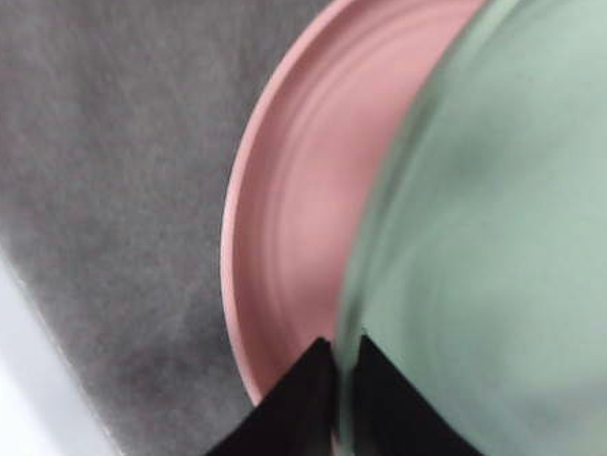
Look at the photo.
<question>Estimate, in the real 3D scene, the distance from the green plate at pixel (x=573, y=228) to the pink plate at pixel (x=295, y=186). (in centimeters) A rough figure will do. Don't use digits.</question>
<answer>Ten centimetres.</answer>
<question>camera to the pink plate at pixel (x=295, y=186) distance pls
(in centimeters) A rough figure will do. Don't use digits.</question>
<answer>Twenty-one centimetres.</answer>
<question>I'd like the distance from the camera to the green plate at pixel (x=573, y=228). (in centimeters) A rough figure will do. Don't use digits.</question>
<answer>Fifteen centimetres.</answer>
